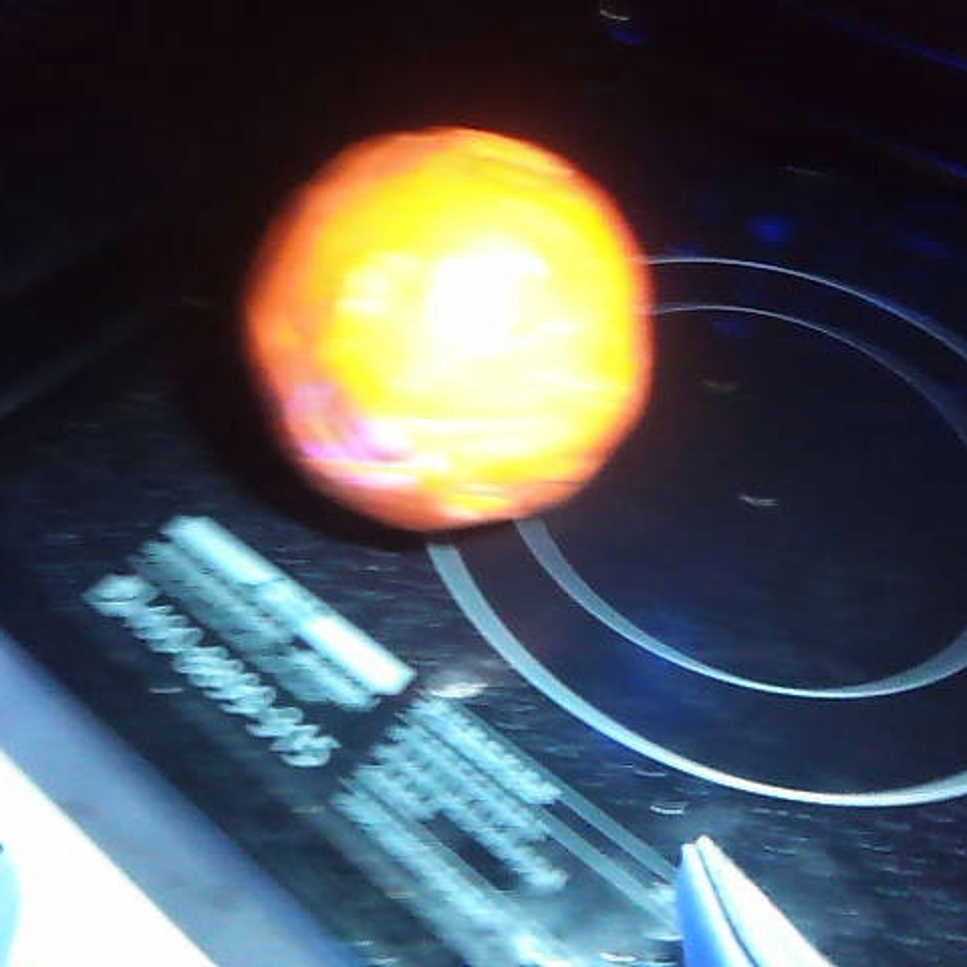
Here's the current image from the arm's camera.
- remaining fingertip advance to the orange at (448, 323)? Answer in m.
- Approx. 0.087m.
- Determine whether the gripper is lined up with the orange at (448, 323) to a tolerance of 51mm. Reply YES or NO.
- YES.
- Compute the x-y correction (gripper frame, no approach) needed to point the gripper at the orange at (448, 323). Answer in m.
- Right by 0.009m, up by 0.022m.
